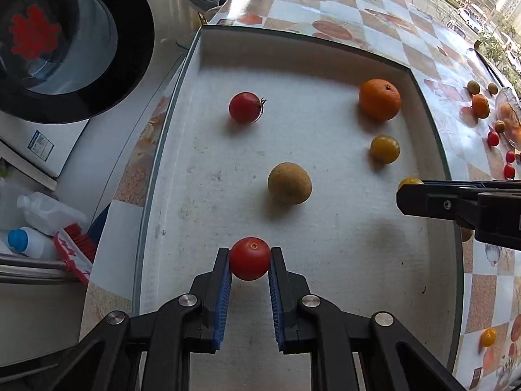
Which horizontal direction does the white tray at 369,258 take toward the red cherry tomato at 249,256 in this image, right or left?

left

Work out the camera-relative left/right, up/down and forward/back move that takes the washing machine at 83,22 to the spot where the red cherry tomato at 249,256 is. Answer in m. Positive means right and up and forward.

+0.529, -0.572, -0.360

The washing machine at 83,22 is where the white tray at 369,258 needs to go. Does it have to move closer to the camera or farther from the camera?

farther

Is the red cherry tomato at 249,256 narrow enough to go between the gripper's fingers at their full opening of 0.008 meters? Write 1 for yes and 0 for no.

0

